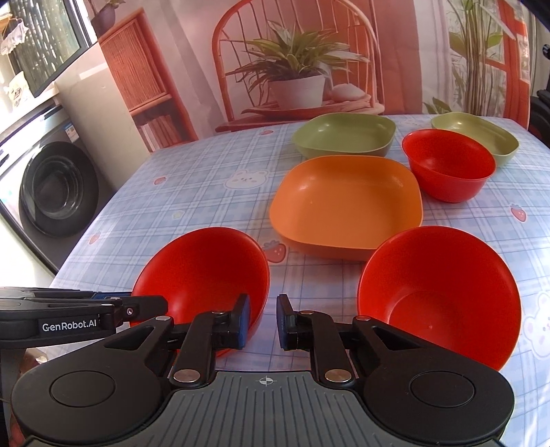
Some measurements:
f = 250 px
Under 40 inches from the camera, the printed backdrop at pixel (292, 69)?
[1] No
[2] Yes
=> 2
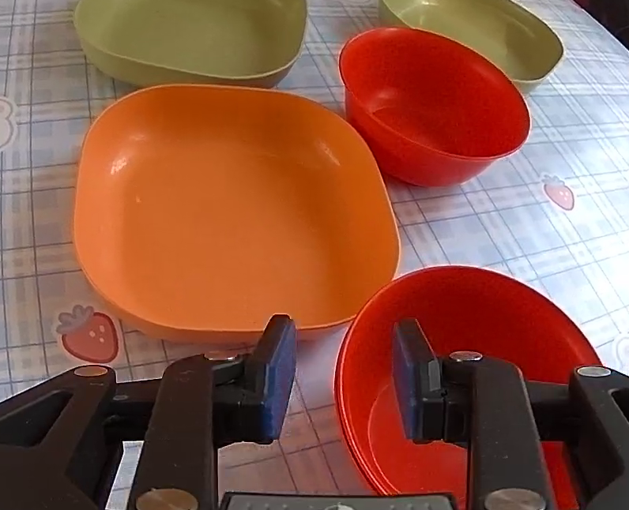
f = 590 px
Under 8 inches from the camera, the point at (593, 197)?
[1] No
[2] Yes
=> 1
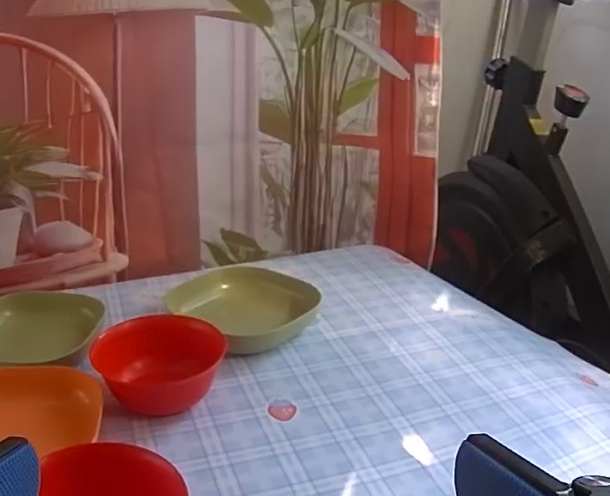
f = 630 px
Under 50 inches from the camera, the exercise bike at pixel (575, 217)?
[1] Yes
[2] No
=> 1
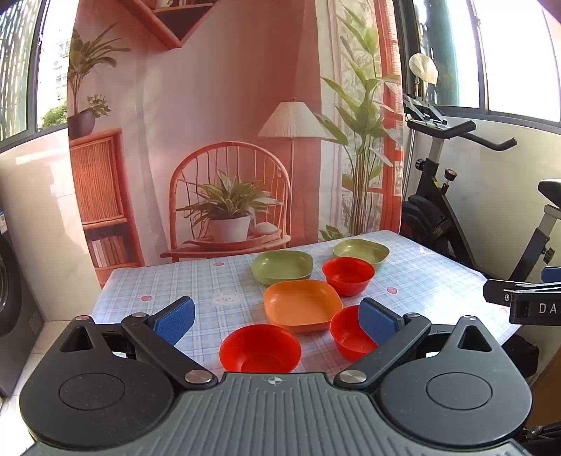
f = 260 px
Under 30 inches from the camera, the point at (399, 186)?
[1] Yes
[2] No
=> 2
